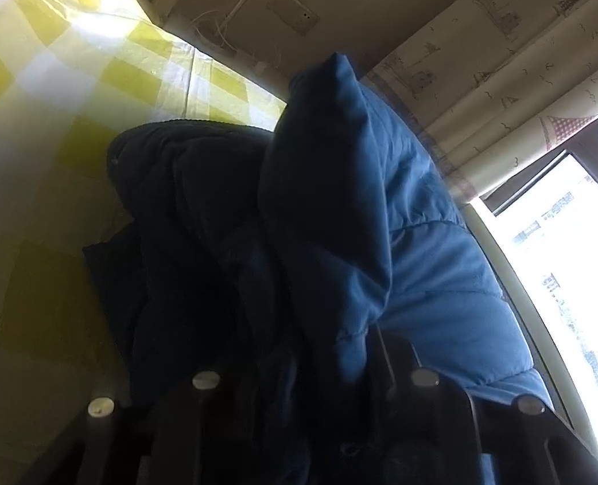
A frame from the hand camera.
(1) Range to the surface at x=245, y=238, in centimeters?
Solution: 10.4 centimeters.
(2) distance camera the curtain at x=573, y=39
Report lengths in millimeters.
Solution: It's 580 millimeters away.
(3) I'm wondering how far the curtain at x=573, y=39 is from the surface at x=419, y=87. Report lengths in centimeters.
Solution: About 49.9 centimeters, straight-line.
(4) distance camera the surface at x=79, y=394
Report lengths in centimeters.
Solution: It's about 11.4 centimeters away.
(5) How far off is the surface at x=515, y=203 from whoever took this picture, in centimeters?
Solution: Roughly 108.8 centimeters.
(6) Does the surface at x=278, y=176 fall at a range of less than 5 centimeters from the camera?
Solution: No.
